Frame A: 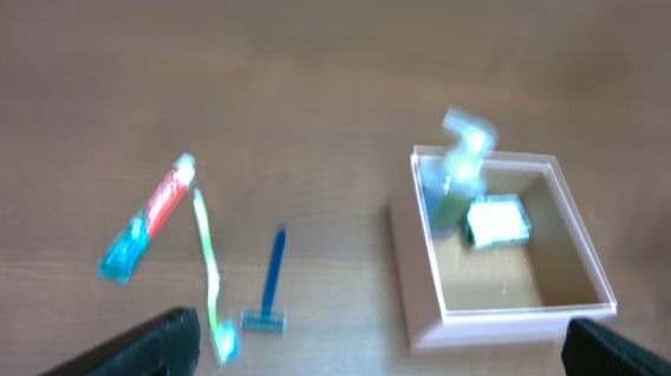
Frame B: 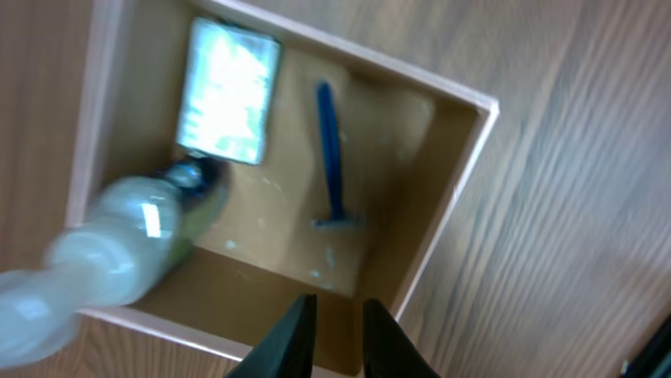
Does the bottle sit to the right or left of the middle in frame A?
right

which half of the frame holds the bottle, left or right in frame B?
left

